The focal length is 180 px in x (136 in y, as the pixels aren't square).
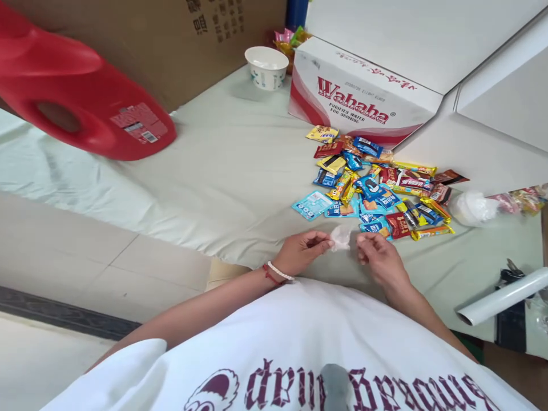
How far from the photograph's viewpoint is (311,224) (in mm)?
407

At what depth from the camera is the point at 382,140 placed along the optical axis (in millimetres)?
445

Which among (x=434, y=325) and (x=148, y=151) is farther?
(x=148, y=151)

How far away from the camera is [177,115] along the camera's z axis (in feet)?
1.731

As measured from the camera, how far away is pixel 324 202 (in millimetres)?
432

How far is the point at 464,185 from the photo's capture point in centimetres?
39.6

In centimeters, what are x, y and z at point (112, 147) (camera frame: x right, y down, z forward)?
(-29.1, -14.3, 41.9)

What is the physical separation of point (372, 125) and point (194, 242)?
0.548m

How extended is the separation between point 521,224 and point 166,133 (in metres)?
1.054

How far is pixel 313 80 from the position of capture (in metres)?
0.397

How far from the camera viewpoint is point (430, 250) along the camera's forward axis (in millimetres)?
379

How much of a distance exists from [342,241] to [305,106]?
0.468 meters

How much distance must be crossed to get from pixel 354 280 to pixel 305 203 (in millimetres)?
260

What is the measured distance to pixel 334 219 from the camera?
41.0 cm

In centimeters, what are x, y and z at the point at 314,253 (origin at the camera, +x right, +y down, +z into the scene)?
(7.3, 11.2, 30.8)

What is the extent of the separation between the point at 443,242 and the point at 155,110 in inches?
29.97

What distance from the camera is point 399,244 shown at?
0.392 metres

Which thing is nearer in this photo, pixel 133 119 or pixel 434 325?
pixel 434 325

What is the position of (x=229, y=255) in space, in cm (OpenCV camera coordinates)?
(-8.6, 13.8, 40.8)

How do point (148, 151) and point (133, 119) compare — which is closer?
point (133, 119)

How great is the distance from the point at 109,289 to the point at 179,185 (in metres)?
0.777
